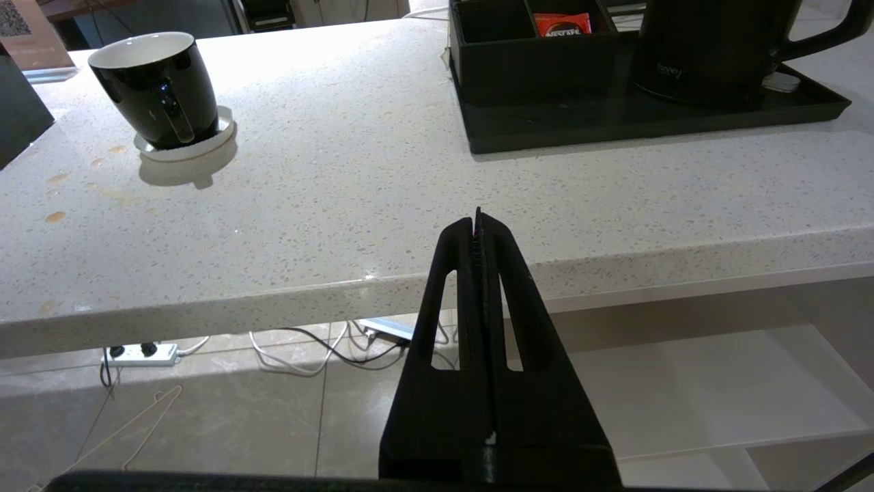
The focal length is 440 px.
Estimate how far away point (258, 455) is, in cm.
107.4
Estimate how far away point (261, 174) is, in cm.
37.8
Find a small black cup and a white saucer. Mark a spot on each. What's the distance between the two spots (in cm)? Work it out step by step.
Small black cup: at (159, 85), depth ≈ 37.4 cm
White saucer: at (201, 149), depth ≈ 40.7 cm
Gap in the image plane ≈ 5.1 cm
Depth gap = 40.7 − 37.4 = 3.3 cm
Straight-line distance = √(gap in the image plane² + depth gap²) = √(5.1² + 3.3²) = 6.1 cm
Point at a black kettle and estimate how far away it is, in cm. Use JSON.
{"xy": [711, 48], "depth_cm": 38.8}
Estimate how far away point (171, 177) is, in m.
0.387
